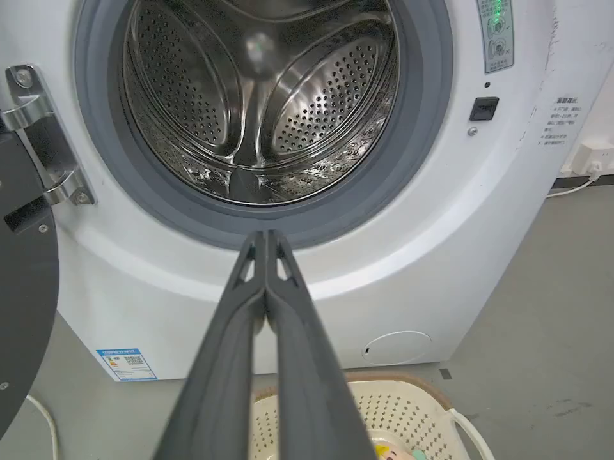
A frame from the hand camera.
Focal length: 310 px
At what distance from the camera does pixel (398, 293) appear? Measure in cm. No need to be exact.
45 centimetres, roughly.

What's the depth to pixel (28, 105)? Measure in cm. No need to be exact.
It's 25 centimetres away.

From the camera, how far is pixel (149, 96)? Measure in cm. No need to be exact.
The depth is 35 centimetres.

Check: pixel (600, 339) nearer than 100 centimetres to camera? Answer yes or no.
yes

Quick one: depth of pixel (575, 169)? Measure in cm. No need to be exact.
It's roughly 103 centimetres from the lens.

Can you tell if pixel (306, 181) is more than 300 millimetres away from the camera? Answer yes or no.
yes

